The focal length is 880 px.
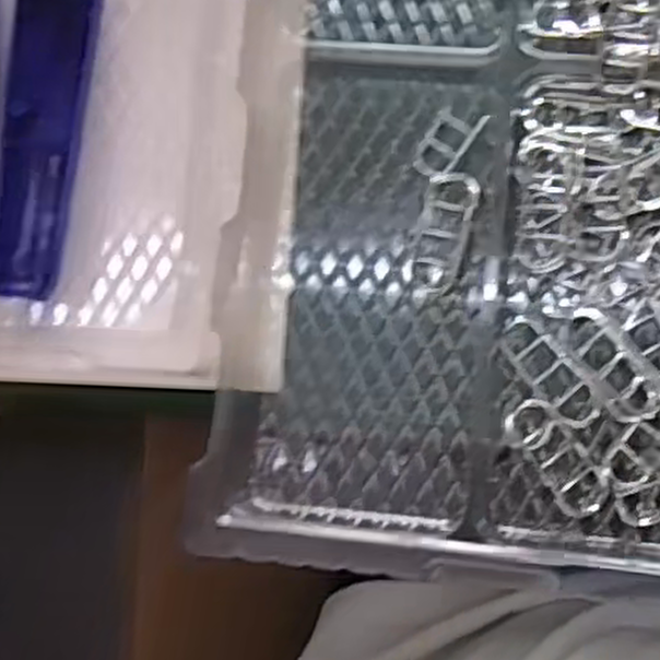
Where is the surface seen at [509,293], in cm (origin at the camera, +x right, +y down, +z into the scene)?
(7.7, -1.6, 36.5)

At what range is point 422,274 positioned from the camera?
1.247 ft

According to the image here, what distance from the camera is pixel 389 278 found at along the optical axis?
388 mm

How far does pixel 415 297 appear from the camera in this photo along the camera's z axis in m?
0.382

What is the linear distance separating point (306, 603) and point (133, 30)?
0.332 metres

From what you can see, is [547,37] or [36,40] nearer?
[547,37]

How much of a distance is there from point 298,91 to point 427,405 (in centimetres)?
15.4

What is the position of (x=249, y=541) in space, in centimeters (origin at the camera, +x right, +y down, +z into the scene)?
(-2.9, 8.4, 37.4)

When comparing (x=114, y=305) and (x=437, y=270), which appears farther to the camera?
(x=114, y=305)

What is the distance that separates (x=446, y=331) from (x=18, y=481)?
2.146ft

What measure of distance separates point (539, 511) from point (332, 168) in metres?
0.176

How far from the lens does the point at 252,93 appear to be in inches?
15.34

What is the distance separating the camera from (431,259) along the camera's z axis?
1.239 ft

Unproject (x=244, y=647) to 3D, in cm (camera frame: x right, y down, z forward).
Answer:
(-4.4, 18.4, 55.0)

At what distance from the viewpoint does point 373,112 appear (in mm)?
394

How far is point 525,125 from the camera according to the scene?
1.188 ft

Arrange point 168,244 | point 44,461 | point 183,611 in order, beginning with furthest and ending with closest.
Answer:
point 44,461
point 183,611
point 168,244

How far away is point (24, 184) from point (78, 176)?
0.022 m

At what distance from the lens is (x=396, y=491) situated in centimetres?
38.4

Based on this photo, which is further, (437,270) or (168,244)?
(168,244)

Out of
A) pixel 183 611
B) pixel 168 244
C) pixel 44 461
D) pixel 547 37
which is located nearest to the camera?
pixel 547 37

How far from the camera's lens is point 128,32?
0.426 meters

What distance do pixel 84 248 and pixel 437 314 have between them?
0.553 ft
